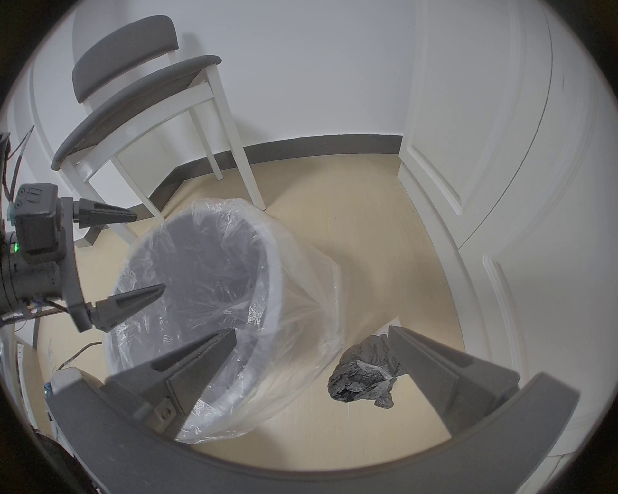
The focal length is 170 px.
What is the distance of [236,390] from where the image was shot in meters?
0.08

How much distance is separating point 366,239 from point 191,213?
38.4 centimetres

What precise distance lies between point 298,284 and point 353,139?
744 millimetres

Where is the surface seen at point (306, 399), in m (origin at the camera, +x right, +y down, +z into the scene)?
(-0.004, 0.272, 0.236)

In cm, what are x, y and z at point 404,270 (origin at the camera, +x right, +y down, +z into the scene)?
(22.5, 5.5, 36.1)

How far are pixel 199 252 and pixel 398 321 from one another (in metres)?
0.38

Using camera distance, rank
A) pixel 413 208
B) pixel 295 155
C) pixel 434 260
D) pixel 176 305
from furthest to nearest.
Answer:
pixel 295 155 → pixel 413 208 → pixel 434 260 → pixel 176 305

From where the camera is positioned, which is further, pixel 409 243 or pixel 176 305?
pixel 409 243

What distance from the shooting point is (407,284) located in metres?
0.34

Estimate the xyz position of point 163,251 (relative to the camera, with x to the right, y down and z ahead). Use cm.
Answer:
(-19.6, 0.4, 17.9)

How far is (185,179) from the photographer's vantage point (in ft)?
2.51

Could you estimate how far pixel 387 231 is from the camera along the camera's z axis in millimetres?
431

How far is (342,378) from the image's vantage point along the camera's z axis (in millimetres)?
145

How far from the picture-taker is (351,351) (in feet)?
0.60

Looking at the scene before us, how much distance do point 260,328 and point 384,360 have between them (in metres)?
0.14

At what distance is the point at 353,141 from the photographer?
0.65 metres

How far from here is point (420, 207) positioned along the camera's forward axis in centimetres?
43.7

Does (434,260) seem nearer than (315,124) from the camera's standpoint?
Yes

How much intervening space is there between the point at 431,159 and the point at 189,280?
1.855 ft

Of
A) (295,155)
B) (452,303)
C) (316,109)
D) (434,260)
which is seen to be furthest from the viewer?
(295,155)

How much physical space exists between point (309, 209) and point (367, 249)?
0.22 meters

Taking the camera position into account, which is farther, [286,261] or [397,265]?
[397,265]

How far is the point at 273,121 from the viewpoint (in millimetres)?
584
